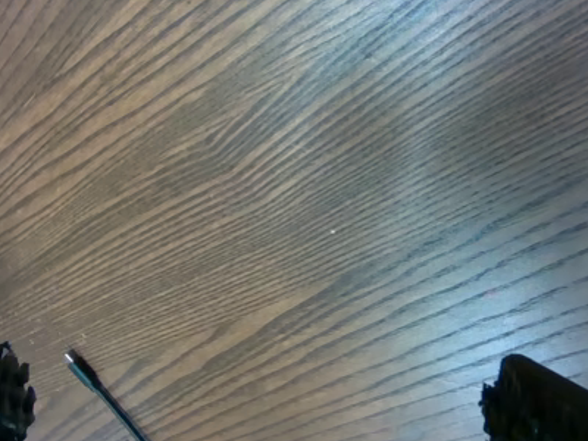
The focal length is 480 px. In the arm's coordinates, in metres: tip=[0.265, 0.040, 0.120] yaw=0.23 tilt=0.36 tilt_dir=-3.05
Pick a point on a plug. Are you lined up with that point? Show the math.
Plug: at (74, 362)
Where the gripper would land: (370, 179)
Gap right in the image ≈ -0.188 m
Gap up in the image ≈ -0.155 m
Image right, in the arm's axes = (cos(yaw), sin(yaw)) = (cos(0.23), sin(0.23)) = (0.974, 0.228)
Image up, in the arm's axes = (-sin(yaw), cos(yaw)) = (-0.228, 0.974)
Move = gap right × image right + gap up × image up = -0.188 × (0.974, 0.228) + (-0.155) × (-0.228, 0.974) = (-0.148, -0.194) m
New position = tip + move = (0.265, 0.040) + (-0.148, -0.194) = (0.117, -0.154) m
Length of the move = √((-0.148)² + (-0.194)²) = 0.244 m
Lined up (within 0.02 m)? 0.244 ≥ 0.02, so no
